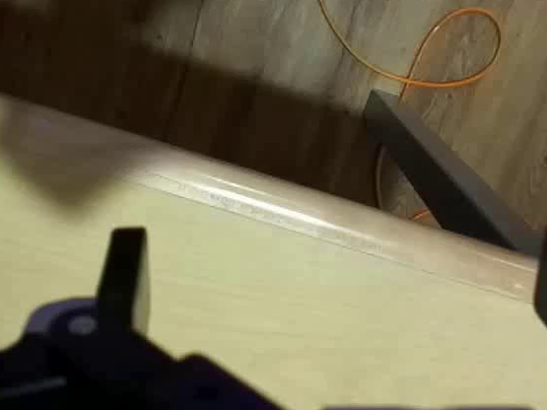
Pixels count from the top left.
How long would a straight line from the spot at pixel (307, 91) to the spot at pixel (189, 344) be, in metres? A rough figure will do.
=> Around 0.8 metres.
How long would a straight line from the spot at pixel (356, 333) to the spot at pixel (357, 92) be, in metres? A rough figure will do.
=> Around 0.7 metres.
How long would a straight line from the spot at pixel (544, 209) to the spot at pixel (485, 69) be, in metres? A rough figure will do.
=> Around 0.3 metres.
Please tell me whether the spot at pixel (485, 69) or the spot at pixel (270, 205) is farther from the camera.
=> The farther one is the spot at pixel (485, 69).
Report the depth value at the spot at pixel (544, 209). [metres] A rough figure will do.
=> The depth is 1.3 metres.
